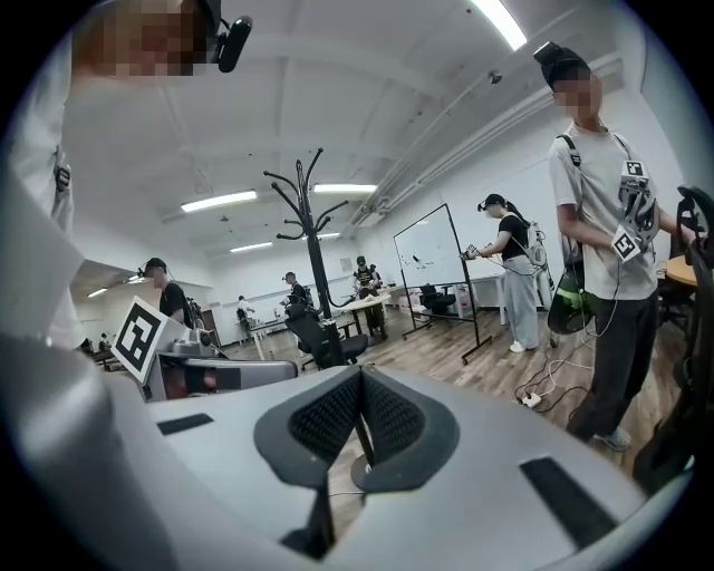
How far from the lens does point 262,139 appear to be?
205.0 centimetres

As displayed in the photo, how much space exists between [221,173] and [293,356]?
3.778 m

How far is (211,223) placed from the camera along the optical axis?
3494mm

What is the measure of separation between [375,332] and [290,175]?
3.775m

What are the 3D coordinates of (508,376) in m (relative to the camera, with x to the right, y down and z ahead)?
(1.279, 0.791, 1.111)

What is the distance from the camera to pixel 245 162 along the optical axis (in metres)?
2.332

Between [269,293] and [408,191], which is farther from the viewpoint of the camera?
[269,293]

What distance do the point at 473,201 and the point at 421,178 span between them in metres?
1.079

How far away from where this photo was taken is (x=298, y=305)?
82.09 inches

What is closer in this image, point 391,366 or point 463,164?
point 391,366

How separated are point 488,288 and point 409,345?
186.9 centimetres

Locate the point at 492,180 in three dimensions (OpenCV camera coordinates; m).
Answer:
(2.241, -1.804, 2.219)

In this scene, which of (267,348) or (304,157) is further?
(267,348)

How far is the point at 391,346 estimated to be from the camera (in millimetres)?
2649

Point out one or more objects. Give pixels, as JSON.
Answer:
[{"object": "whiteboard", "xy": [430, 262]}]

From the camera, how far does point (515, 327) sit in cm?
139.5

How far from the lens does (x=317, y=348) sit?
5.564 ft

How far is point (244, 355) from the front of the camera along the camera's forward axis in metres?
3.703
